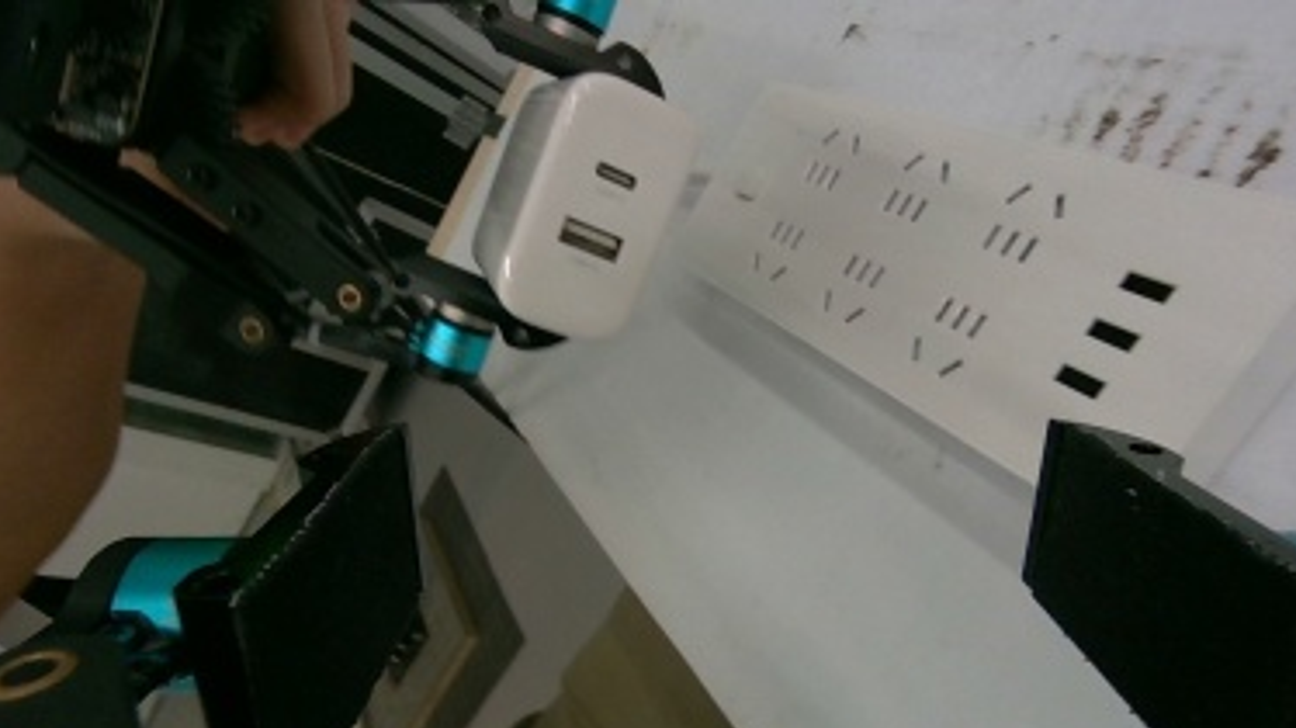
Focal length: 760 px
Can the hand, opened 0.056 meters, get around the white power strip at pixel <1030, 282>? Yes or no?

No

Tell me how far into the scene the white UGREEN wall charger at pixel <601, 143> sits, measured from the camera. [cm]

13.3 centimeters

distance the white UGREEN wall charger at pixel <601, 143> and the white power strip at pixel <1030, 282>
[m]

0.141 meters

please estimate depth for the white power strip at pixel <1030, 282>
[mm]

211 millimeters

